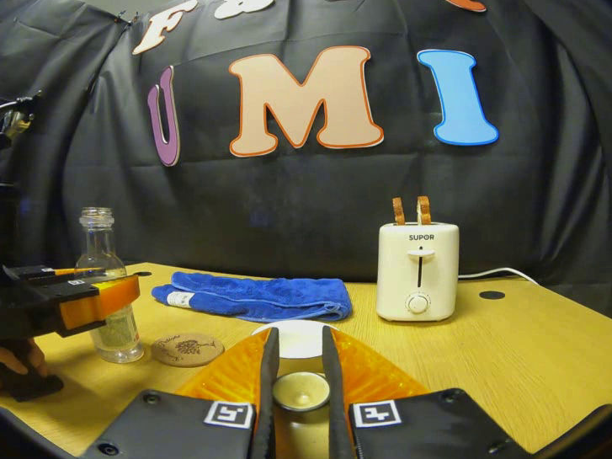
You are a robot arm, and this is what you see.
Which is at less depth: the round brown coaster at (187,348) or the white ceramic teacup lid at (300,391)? The white ceramic teacup lid, by the look of it.
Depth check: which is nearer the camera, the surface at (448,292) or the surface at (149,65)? The surface at (448,292), I think.
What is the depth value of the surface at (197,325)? It's 38.5 cm away.
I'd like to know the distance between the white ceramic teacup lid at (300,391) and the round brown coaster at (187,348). Roughly 27.0 cm.
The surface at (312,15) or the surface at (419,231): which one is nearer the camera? The surface at (419,231) sits closer.
